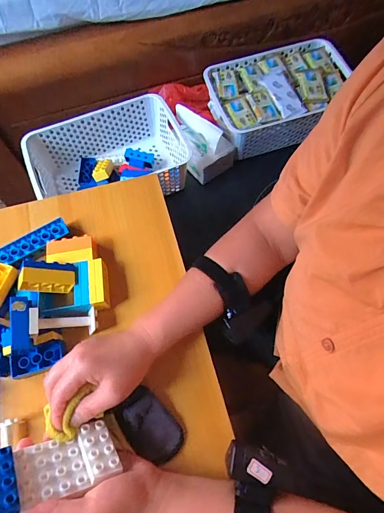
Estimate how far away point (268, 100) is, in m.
0.733
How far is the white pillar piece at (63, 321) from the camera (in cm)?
42.8
